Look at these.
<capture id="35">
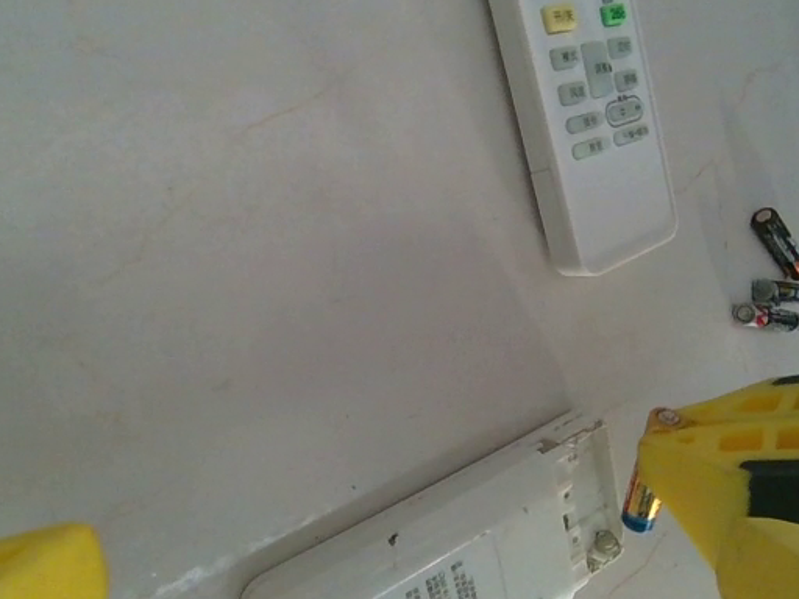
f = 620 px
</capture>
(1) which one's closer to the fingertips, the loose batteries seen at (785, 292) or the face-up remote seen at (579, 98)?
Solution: face-up remote
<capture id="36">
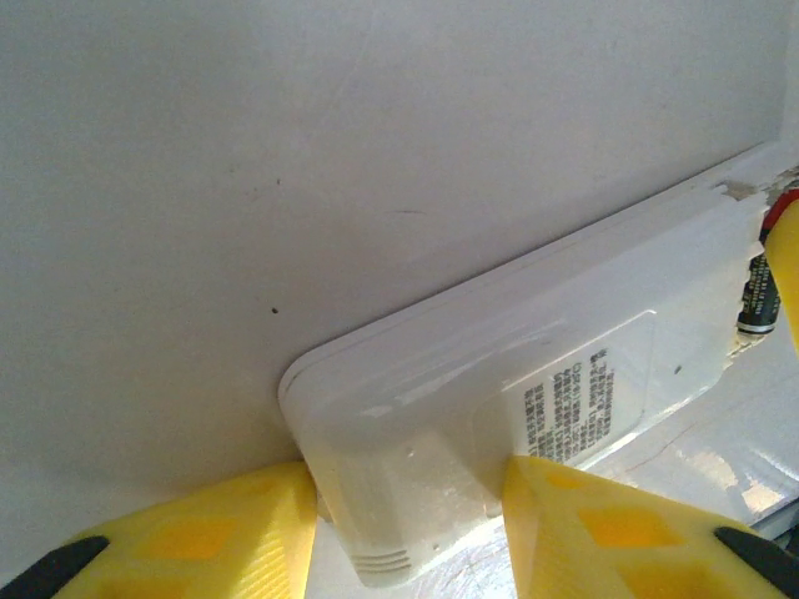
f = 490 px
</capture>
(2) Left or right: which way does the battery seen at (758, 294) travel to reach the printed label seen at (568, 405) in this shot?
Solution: left
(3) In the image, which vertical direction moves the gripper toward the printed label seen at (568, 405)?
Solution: up
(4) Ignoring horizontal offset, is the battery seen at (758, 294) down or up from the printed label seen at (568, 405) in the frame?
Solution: up
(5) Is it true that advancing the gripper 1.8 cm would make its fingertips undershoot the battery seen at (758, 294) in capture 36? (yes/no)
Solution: yes
